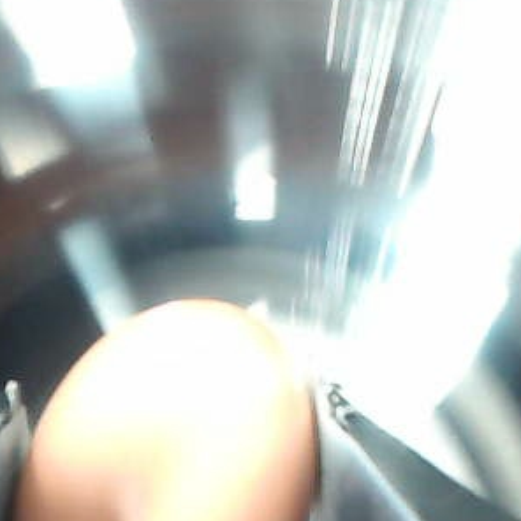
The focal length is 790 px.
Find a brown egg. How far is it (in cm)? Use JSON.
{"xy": [166, 491], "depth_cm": 10.3}
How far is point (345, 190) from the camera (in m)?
0.190
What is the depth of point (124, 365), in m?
0.118
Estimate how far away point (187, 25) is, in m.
0.172
